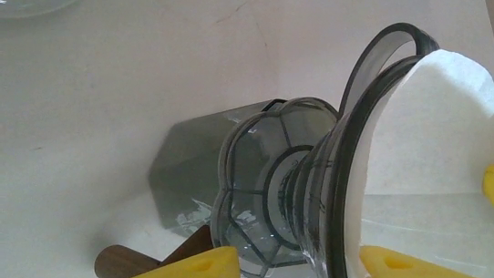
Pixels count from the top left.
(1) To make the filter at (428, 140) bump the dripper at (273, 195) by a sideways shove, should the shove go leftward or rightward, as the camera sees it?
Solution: leftward
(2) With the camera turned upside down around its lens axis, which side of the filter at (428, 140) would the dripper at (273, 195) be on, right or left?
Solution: right
